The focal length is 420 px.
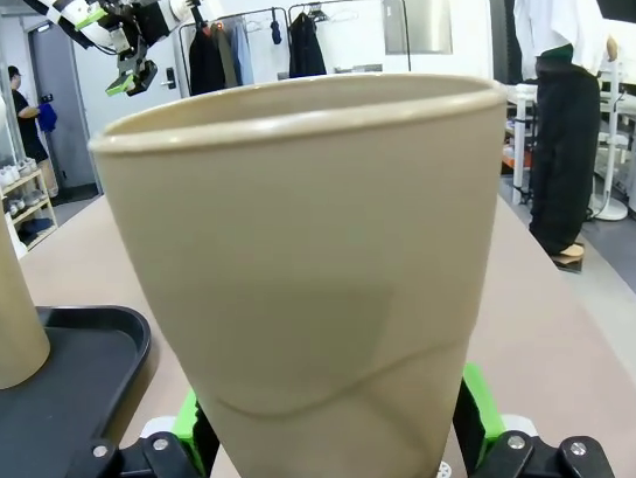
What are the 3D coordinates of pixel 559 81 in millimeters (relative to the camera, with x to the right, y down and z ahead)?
(1032, -692, 1534)

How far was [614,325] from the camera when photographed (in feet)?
4.53

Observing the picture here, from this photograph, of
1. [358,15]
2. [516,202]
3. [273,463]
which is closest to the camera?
[273,463]

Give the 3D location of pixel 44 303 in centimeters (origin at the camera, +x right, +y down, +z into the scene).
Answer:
(-26.0, 5.8, 34.1)

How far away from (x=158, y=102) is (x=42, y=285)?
3.74 m

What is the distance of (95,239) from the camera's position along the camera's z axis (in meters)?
0.47

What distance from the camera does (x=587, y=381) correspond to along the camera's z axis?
18.9cm

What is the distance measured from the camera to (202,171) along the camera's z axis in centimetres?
5.7

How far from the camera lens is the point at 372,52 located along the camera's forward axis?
3467mm

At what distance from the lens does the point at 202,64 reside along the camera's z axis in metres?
3.38

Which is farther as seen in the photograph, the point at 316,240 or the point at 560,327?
the point at 560,327

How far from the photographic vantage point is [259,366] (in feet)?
0.24

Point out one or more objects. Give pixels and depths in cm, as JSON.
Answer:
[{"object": "cup", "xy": [307, 279], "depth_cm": 6.3}]

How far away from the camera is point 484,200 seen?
2.69 inches

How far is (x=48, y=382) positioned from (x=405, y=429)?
0.839ft

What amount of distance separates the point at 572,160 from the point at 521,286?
1.71 metres

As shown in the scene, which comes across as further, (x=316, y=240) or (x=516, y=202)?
(x=516, y=202)

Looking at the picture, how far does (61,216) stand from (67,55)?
1841mm
